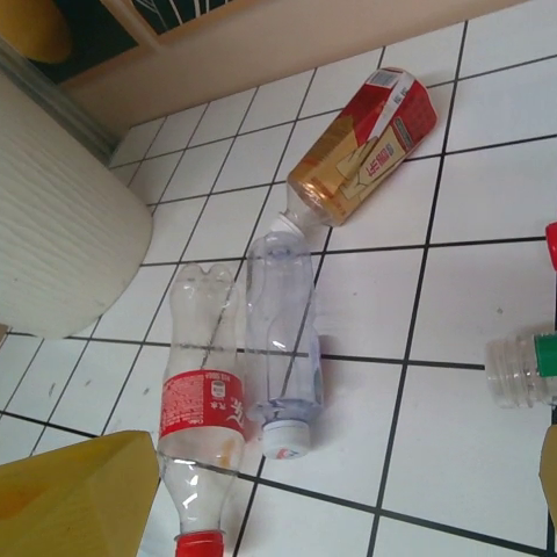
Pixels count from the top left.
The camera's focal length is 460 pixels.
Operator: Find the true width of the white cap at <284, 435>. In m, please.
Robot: About 0.031m
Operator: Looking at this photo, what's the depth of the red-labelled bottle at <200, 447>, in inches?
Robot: About 12.6in
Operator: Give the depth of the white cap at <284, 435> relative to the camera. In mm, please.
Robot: About 300mm
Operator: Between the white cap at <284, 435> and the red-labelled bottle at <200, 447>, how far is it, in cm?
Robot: About 6.7cm
